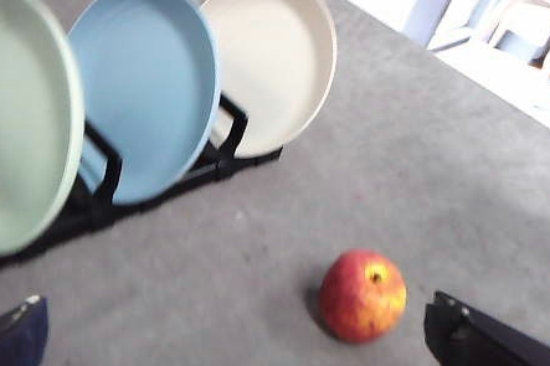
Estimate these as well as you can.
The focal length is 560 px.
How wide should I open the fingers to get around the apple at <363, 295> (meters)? 0.070 m
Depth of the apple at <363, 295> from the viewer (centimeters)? 46.5 cm
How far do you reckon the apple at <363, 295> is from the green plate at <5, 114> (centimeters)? 33.0 cm
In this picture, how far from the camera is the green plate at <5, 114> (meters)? 0.466 m
